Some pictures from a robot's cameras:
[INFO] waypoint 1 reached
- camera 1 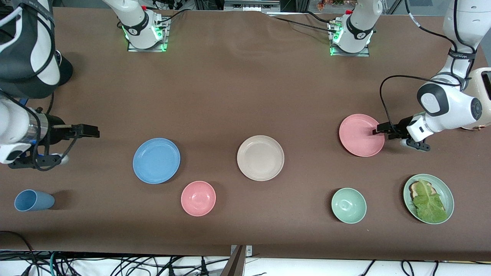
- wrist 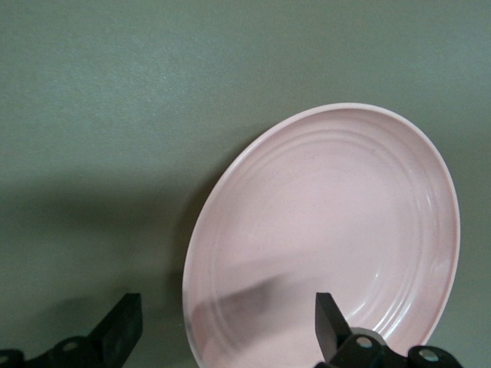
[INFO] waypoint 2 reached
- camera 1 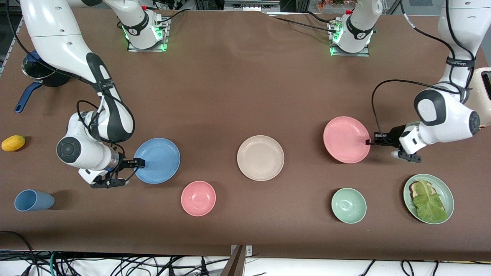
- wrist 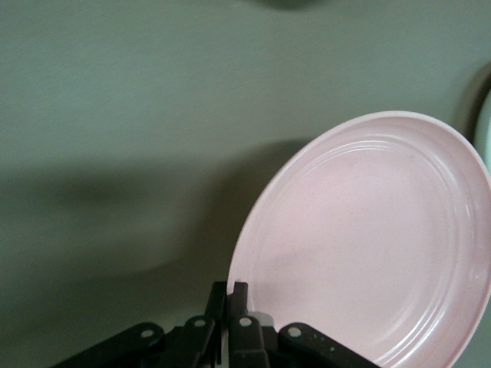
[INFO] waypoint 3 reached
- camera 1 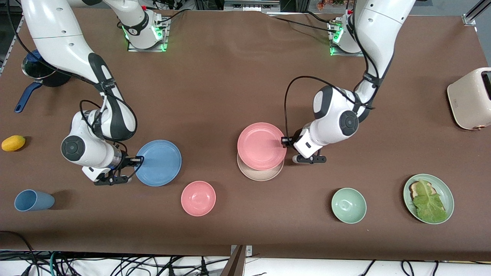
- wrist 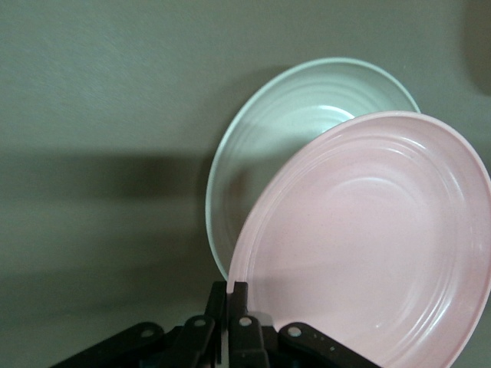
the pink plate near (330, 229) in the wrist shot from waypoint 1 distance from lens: 197 millimeters
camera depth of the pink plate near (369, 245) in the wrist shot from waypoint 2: 184 millimeters
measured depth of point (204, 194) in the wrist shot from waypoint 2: 217 millimeters
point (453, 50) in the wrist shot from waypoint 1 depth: 220 millimeters
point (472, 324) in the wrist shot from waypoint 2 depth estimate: 187 millimeters
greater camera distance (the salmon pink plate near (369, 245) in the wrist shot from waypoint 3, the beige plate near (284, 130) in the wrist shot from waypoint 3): The beige plate
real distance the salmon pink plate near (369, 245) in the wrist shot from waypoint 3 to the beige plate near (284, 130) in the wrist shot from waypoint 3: 97 millimeters
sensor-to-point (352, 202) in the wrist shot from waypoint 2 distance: 174 millimeters
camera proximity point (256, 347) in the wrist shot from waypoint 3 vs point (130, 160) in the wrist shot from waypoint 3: Point (256, 347) in the wrist shot from waypoint 3
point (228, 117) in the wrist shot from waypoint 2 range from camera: 215 millimeters
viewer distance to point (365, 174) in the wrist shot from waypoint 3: 167 millimeters
